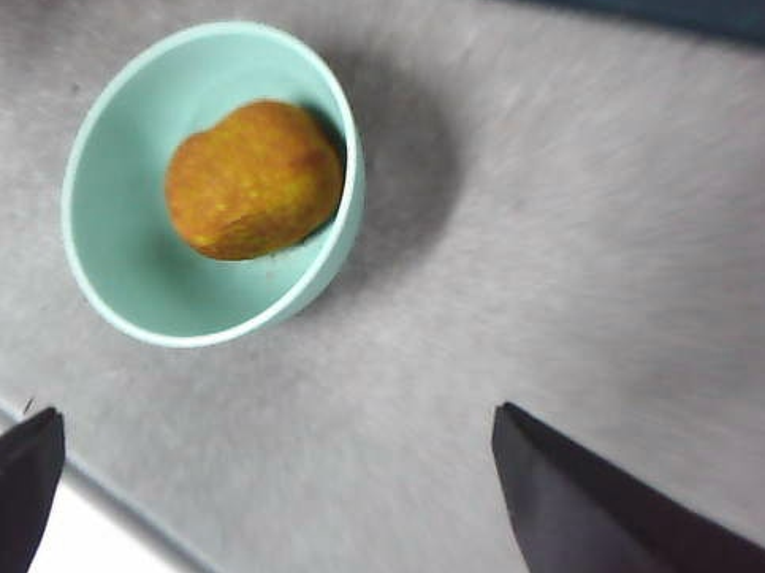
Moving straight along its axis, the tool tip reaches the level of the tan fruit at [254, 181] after 14.4 cm.
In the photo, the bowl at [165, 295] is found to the left of the gripper.
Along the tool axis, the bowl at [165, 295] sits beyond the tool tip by 15.2 cm.
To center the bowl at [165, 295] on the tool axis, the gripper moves 4.5 cm left and 4.3 cm down.
